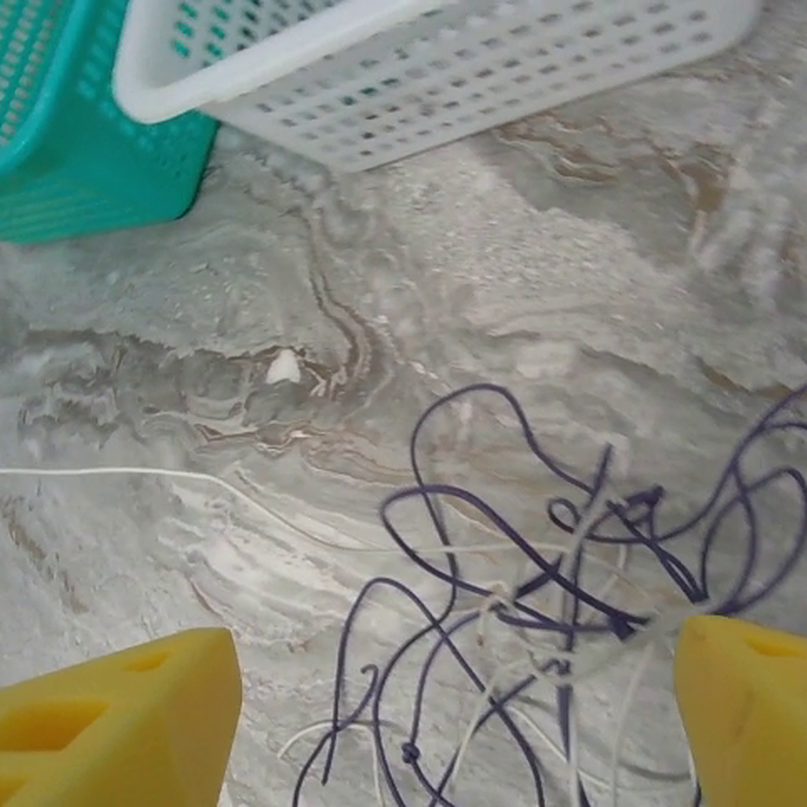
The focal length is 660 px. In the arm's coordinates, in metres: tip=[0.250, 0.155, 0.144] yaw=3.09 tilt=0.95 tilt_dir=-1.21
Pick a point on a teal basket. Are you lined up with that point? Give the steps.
Teal basket: pixel (26, 152)
Where the gripper would land if it went straight down: (665, 662)
Error right in the picture ≈ -0.220 m
Error up in the picture ≈ 0.213 m
Picture right, in the arm's axes = (cos(yaw), sin(yaw)) = (cos(3.09), sin(3.09)) = (-0.999, 0.052)
Picture up, in the arm's axes = (-sin(yaw), cos(yaw)) = (-0.052, -0.999)
Move = error right · picture right + error up · picture up = -0.220 · (-0.999, 0.052) + 0.213 · (-0.052, -0.999) = (0.209, -0.224) m
Target = tip + move = (0.250, 0.155) + (0.209, -0.224) = (0.459, -0.069) m
Length of the move = √(0.209² + (-0.224)²) = 0.306 m
Lined up (within 0.02 m)? 0.306 ≥ 0.02, so no
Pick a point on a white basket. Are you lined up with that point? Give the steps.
White basket: pixel (357, 84)
Where the gripper would land if it went straight down: (665, 662)
Error right in the picture ≈ -0.066 m
Error up in the picture ≈ 0.200 m
Picture right, in the arm's axes = (cos(yaw), sin(yaw)) = (cos(3.09), sin(3.09)) = (-0.999, 0.052)
Picture up, in the arm's axes = (-sin(yaw), cos(yaw)) = (-0.052, -0.999)
Move = error right · picture right + error up · picture up = -0.066 · (-0.999, 0.052) + 0.200 · (-0.052, -0.999) = (0.056, -0.203) m
Target = tip + move = (0.250, 0.155) + (0.056, -0.203) = (0.306, -0.048) m
Length of the move = √(0.056² + (-0.203)²) = 0.211 m
Lined up (within 0.02 m)? 0.211 ≥ 0.02, so no
